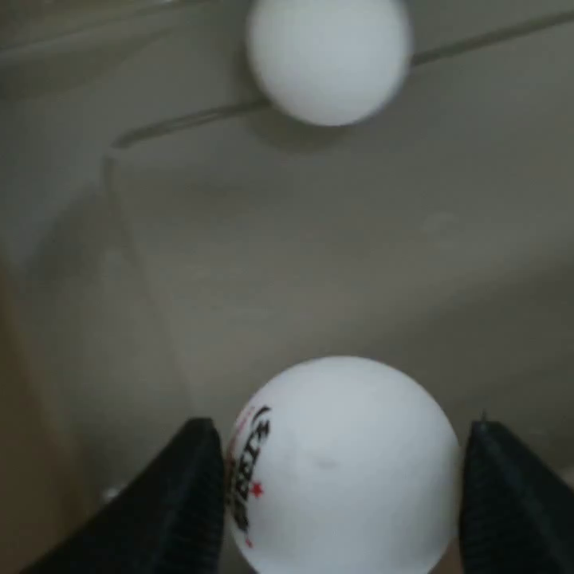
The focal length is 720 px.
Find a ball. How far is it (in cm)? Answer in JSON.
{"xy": [330, 46], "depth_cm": 17.0}
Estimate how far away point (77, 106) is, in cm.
19.0
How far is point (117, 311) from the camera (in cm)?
19.1
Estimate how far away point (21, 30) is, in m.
0.186
